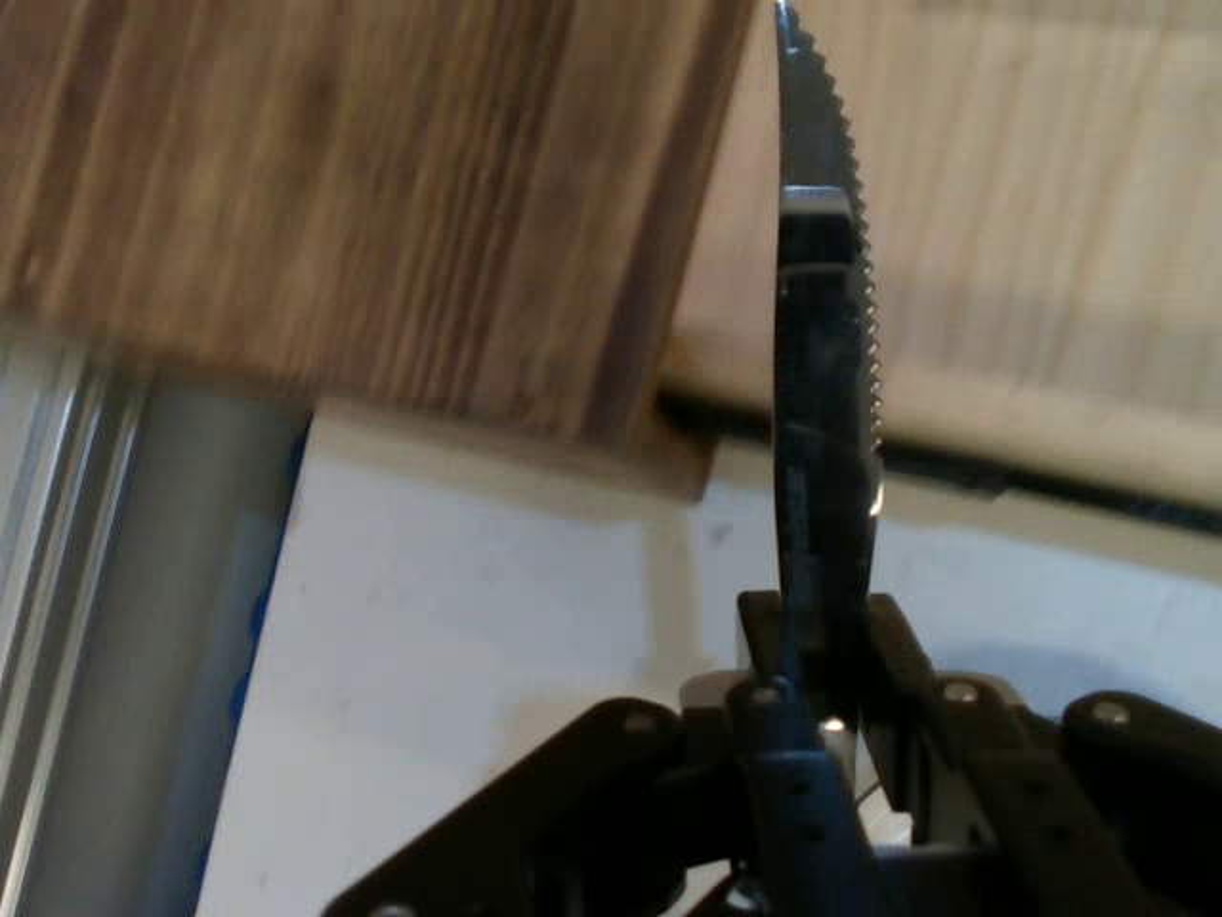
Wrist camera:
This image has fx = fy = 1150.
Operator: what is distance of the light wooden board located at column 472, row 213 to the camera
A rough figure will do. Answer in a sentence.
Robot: The light wooden board located at column 472, row 213 has a depth from the camera of 347 mm.
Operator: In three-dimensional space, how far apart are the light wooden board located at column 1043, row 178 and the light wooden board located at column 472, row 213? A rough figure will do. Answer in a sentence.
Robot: The distance from the light wooden board located at column 1043, row 178 to the light wooden board located at column 472, row 213 is 209 mm.
